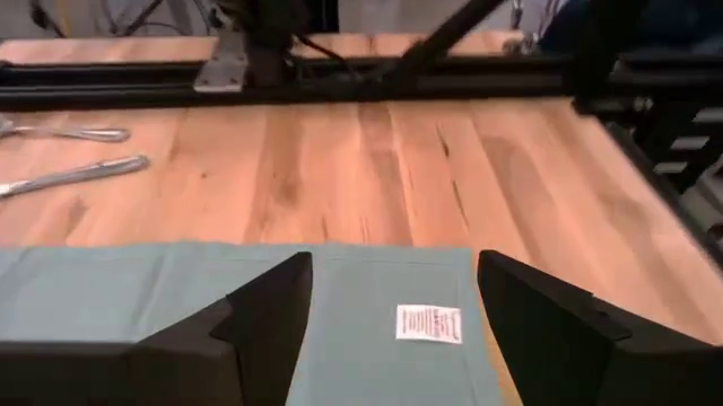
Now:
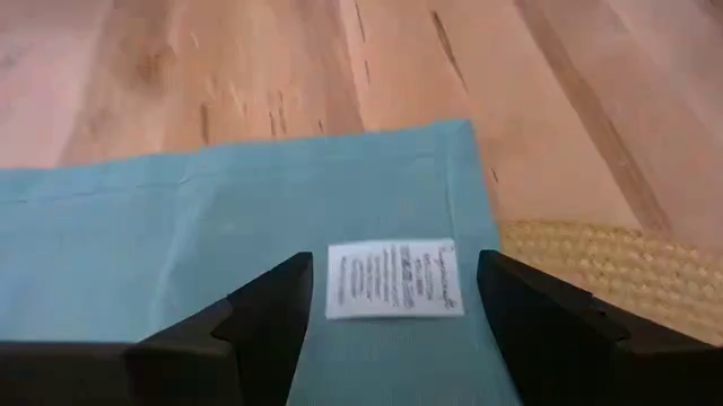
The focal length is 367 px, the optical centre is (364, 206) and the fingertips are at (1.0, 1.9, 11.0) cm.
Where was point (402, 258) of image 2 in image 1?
[434, 314]
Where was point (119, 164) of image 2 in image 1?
[276, 245]
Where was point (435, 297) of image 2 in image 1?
[449, 334]
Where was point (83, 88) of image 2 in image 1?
[250, 197]
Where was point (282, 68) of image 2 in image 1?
[367, 202]
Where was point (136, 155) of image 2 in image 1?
[285, 241]
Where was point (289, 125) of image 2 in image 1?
[372, 237]
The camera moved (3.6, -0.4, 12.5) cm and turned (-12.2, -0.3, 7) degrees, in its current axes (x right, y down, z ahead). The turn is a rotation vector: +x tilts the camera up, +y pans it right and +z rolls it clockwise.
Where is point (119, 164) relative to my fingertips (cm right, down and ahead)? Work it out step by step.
In image 1: (276, 245)
Lens distortion: small
Without the rotation = (276, 245) rotated by (12.2, 0.3, -7) degrees = (279, 177)
Shift in x = 279 - 119 = 160 px
Pixels from centre = 279 - 364 = -85 px
Depth = (focal length × move right - pixels from centre × move ahead) / shift = (367 × 3.6 - (-85) × 12.5) / 160 = (1321.2 - (-1062.5)) / 160 = 2383.7 / 160 = 14.9 cm
Right of the camera ≈ -10.1 cm
Down from the camera ≈ -1.8 cm
Offset = (right, down, depth) - fingertips = (-10.1, -1.8, 14.9) - (1.0, 1.9, 11.0) = (-11.1, -3.7, 3.9) cm
If I closed now, would that point be between the fingertips? no
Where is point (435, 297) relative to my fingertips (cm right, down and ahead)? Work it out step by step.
In image 1: (449, 334)
Lens distortion: small
Without the rotation = (449, 334) rotated by (12.2, 0.3, -7) degrees = (457, 241)
Shift in y = 241 - 297 = -56 px
Pixels from centre = 241 - 206 = 35 px
Depth = (focal length × move down - pixels from centre × move ahead) / shift = (367 × (-0.4) - 35 × 12.5) / (-56) = (-146.8 - 437.5) / (-56) = -584.3 / (-56) = 10.4 cm
Right of the camera = (x - centre x) × depth / focal length = (435 - 364) × 10.4 / 367 = 2.0 cm
Down from the camera = (y - centre y) × depth / focal length = (297 - 206) × 10.4 / 367 = 2.6 cm
Offset = (right, down, depth) - fingertips = (2.0, 2.6, 10.4) - (1.0, 1.9, 11.0) = (1.0, 0.7, -0.6) cm
If I closed now, would that point be between the fingertips? yes
